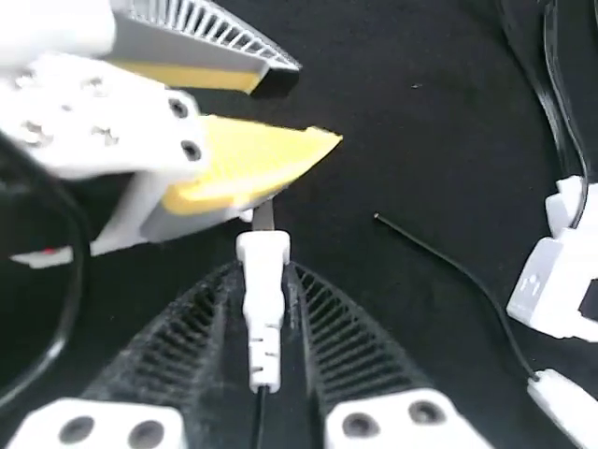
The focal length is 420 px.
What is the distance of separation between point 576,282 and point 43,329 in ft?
0.850

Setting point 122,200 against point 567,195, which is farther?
point 567,195

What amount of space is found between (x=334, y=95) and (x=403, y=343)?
0.459ft

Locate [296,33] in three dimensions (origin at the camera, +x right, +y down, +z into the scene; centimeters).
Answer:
(0.2, -9.9, 22.8)

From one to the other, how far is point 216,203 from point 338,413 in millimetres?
51

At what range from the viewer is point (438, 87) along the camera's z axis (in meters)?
0.240

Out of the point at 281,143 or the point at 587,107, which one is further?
the point at 587,107

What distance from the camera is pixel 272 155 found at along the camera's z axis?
114 mm

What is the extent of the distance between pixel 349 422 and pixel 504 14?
0.258 metres

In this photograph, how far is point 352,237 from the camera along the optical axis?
229mm

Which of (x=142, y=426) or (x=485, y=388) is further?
(x=485, y=388)

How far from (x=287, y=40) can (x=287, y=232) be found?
0.336ft

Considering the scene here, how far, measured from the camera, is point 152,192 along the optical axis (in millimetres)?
87

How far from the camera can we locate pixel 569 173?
249 mm

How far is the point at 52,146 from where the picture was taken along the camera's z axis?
0.236ft

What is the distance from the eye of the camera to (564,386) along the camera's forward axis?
22.3 centimetres

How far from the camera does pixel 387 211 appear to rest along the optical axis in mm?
233

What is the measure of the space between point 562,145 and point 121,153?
0.846 ft

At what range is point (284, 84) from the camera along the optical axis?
0.464ft

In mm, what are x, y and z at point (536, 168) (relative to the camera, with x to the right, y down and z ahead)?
(141, -29, 248)

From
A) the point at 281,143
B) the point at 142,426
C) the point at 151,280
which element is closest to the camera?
the point at 142,426

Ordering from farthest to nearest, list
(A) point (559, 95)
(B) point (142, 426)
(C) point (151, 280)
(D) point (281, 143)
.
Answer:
1. (A) point (559, 95)
2. (C) point (151, 280)
3. (D) point (281, 143)
4. (B) point (142, 426)

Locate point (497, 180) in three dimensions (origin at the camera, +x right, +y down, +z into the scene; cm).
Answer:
(11.6, -2.2, 24.4)
